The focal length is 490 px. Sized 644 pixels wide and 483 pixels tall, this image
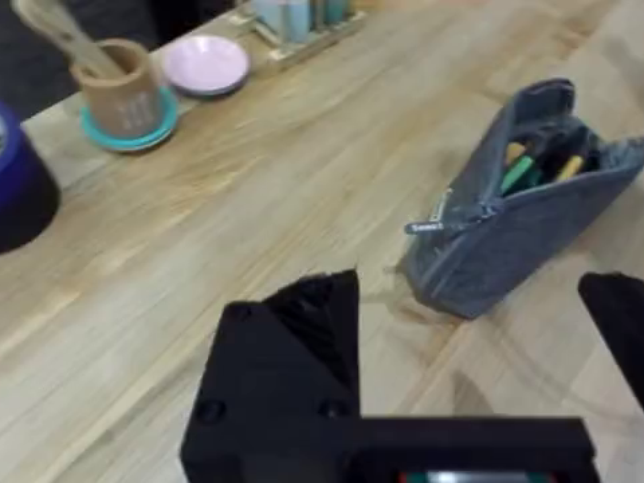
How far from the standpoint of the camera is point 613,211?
438mm

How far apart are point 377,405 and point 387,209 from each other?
16.9cm

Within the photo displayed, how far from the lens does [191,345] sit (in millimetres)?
359

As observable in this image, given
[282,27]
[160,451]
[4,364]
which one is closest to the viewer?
[160,451]

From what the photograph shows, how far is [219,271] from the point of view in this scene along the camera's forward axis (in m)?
0.389

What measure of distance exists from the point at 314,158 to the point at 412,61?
17.8 cm

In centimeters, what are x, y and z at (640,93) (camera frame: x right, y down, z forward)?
(35.9, -16.7, 52.7)

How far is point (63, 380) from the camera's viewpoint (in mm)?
343

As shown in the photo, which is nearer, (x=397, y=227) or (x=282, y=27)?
(x=397, y=227)

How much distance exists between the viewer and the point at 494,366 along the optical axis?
1.174 ft

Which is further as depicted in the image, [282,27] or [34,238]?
[282,27]

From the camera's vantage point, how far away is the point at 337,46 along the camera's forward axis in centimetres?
53.5

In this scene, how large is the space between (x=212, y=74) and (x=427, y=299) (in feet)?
0.984

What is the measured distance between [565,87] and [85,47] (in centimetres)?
38.9

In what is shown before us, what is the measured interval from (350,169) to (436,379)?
20.1cm

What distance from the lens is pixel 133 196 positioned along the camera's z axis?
422mm

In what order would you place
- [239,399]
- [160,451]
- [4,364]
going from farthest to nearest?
[4,364], [160,451], [239,399]

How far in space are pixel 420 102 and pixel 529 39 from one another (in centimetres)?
18.3

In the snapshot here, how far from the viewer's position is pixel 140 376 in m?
0.346

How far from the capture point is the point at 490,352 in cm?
36.3

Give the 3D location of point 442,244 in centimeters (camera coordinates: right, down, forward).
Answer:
(8.6, 0.2, 34.3)

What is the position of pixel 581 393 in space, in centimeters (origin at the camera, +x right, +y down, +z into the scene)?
(19.3, 11.3, 34.9)
